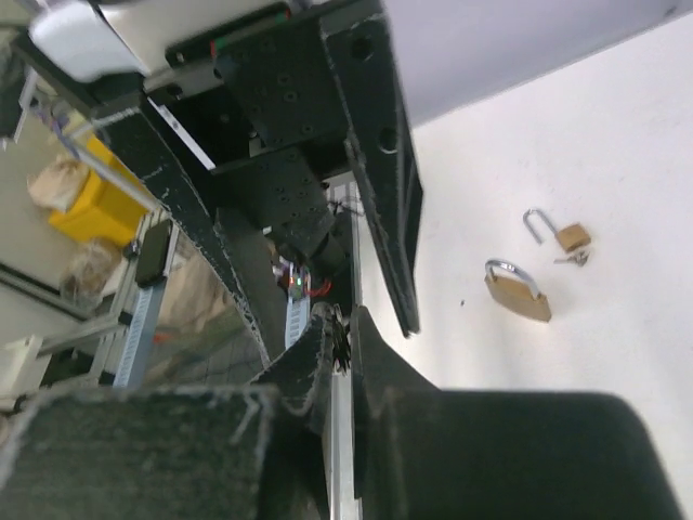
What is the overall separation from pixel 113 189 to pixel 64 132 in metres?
0.494

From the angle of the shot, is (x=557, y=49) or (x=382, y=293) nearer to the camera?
(x=382, y=293)

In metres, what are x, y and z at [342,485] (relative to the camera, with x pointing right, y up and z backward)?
(-0.006, -0.249, -0.468)

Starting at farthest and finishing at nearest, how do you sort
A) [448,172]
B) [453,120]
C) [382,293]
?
[453,120] → [448,172] → [382,293]

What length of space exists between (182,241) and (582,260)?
79.9 cm

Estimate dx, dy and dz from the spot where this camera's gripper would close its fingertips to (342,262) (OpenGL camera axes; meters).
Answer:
(-0.007, 0.018, -0.471)

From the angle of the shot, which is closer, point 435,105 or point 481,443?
point 481,443

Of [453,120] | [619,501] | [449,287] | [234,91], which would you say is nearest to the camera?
[619,501]

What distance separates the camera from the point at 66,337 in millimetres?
882

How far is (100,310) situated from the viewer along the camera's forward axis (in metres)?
2.453

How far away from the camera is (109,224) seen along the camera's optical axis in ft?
8.060

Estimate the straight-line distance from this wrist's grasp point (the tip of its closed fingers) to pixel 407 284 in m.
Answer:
0.032

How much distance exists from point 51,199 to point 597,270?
277.0 centimetres

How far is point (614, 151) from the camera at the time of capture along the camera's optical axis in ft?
1.718

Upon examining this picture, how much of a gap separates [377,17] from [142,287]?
85.8 centimetres

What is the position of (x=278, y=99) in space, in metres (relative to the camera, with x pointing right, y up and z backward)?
(-0.026, 0.062, -0.158)

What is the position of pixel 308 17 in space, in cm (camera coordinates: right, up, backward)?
(-1.3, 7.9, -13.5)

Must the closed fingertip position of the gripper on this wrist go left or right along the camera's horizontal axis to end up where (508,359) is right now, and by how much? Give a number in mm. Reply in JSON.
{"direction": "right", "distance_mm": 175}

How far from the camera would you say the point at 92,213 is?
237.7cm

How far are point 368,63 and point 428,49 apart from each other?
25.39 inches

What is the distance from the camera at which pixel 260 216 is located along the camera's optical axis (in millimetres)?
209

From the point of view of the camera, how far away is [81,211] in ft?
7.739

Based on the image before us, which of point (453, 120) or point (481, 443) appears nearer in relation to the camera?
point (481, 443)

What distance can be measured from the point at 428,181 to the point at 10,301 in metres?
2.439

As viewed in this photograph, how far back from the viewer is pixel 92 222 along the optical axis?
7.990ft

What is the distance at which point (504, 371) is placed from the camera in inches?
17.71

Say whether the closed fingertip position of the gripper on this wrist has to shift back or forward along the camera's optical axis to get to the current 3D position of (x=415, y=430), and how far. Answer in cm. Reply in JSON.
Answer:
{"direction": "back", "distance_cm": 11.7}
